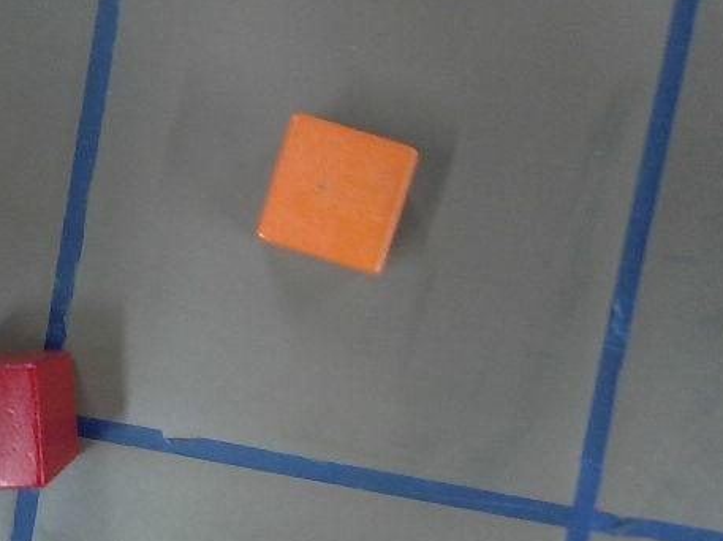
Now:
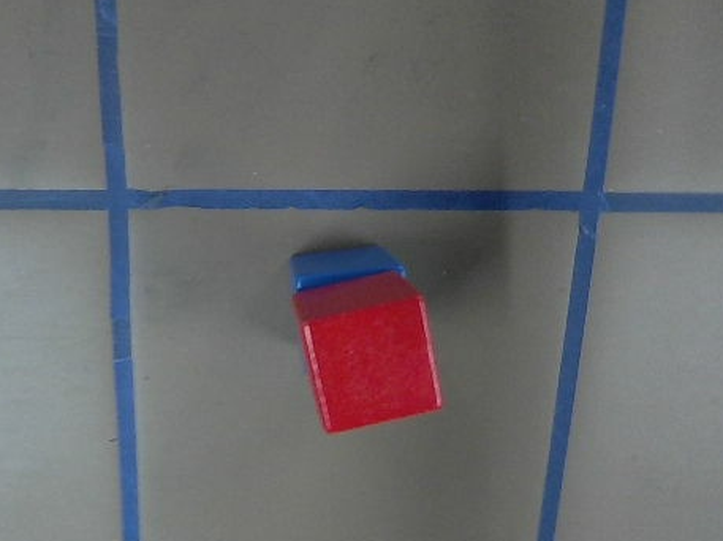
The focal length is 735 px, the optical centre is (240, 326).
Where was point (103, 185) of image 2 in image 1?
[569, 501]
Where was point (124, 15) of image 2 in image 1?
[637, 332]
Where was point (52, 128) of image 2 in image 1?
[529, 432]
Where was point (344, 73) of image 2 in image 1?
out of view
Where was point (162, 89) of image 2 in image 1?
[659, 413]
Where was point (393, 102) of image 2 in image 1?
out of view
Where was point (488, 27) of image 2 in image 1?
out of view
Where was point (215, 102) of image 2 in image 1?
[715, 436]
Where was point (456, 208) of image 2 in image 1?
out of view
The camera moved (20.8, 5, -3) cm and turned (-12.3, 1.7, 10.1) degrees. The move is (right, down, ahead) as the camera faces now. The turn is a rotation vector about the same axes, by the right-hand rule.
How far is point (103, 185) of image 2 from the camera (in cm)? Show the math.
Same point in image 1: (569, 501)
Lens distortion: small
Without the rotation = (569, 501) rotated by (12.3, -1.7, -10.1) degrees = (548, 284)
Parallax in x = 548 - 103 = 445 px
Pixels from centre = 548 - 240 = 308 px
Depth = (focal length · move right - pixels from centre · move ahead) / parallax = (735 · 20.8 - 308 · (-3)) / 445 = (15288 - (-924)) / 445 = 16212 / 445 = 36.4 cm
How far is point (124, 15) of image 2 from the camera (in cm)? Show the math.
Same point in image 1: (637, 332)
Lens distortion: small
Without the rotation = (637, 332) rotated by (12.3, -1.7, -10.1) degrees = (602, 104)
Parallax in x = 602 - 124 = 478 px
Pixels from centre = 602 - 240 = 362 px
Depth = (focal length · move right - pixels from centre · move ahead) / parallax = (735 · 20.8 - 362 · (-3)) / 478 = (15288 - (-1086)) / 478 = 16374 / 478 = 34.3 cm
